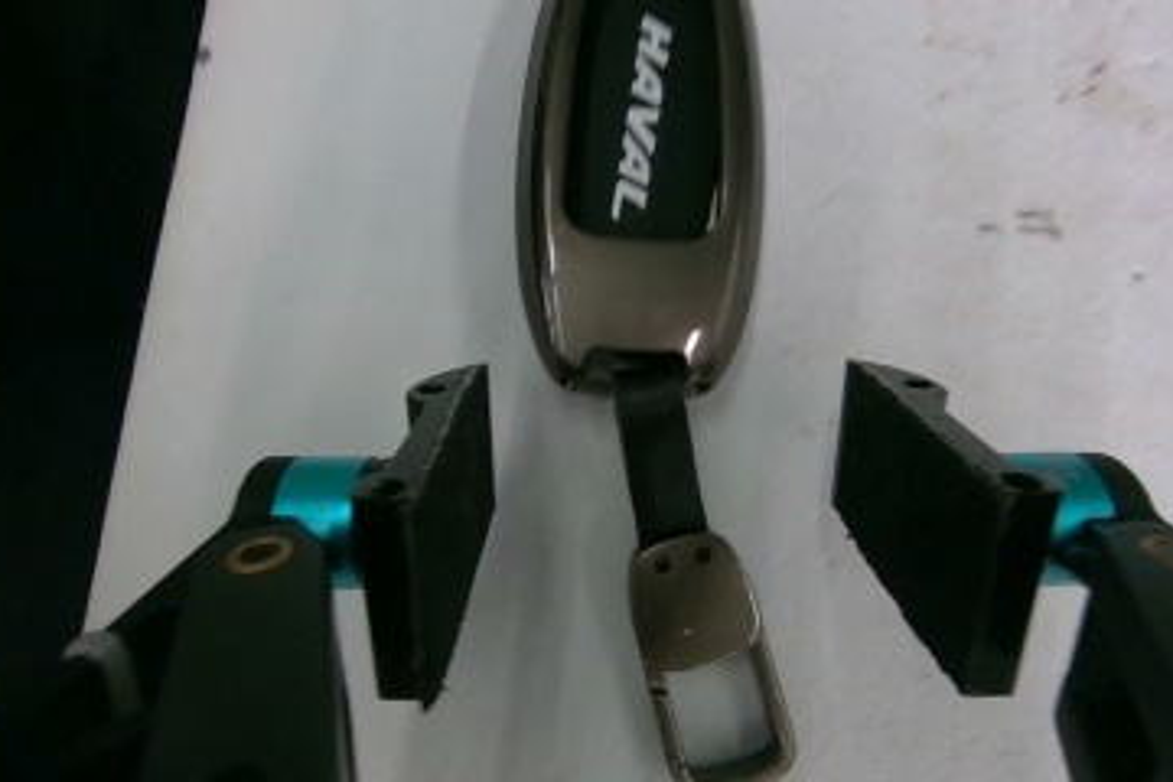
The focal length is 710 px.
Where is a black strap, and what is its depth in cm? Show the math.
Location: (646, 376)
Edges: (644, 356), (671, 537)
Size in the image = √((671 − 644)² + (537 − 356)²) = 183 px
True size ≈ 3.0 cm
Distance = focal length × true size / size in the image = 710 × 3.0 / 183 = 11.6 cm
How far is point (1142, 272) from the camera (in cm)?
13.2
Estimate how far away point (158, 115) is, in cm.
27.8
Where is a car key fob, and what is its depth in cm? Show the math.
Location: (637, 177)
Edges: (519, 197), (760, 197)
Size in the image = 760 − 519 = 241 px
True size ≈ 4.0 cm
Distance = focal length × true size / size in the image = 710 × 4.0 / 241 = 11.8 cm
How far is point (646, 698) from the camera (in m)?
0.120
